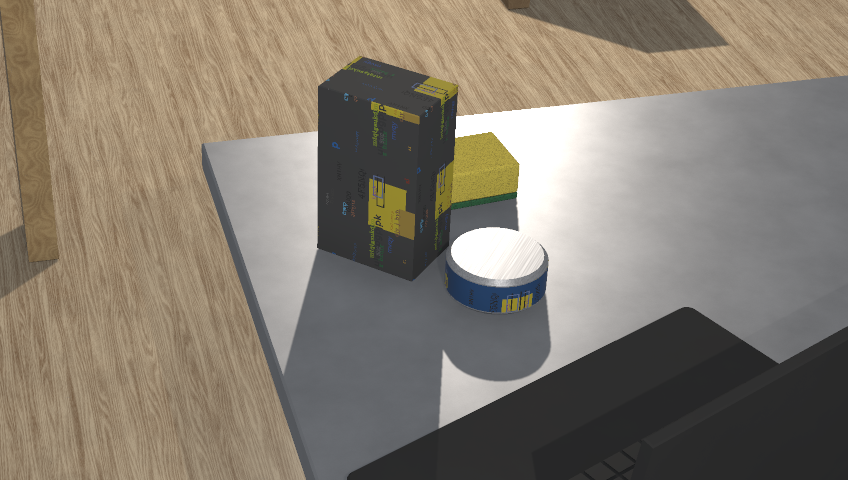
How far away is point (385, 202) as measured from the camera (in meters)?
1.337

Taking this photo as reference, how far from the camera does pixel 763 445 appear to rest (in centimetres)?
95.4

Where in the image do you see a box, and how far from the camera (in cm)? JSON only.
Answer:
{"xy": [385, 166], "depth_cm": 131.8}

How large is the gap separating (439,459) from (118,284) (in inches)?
64.70

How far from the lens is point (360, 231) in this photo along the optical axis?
1366 mm

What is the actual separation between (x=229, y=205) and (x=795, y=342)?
1.658ft

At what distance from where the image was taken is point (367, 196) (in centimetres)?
134.4

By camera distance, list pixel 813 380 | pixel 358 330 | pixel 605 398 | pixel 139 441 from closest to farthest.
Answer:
1. pixel 813 380
2. pixel 605 398
3. pixel 358 330
4. pixel 139 441

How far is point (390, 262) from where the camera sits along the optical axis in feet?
4.480

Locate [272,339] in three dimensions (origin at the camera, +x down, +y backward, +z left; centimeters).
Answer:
(7.9, -129.1, 12.0)

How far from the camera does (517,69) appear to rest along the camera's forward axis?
11.233ft

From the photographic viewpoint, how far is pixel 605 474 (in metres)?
1.153

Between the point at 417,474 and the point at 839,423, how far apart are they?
299 millimetres

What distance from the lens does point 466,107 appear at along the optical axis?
3.277m

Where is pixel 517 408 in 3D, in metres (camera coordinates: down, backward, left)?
(0.125, -1.212, -0.070)

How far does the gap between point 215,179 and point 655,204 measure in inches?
15.82

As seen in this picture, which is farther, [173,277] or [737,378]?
[173,277]

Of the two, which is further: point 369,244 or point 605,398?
point 369,244
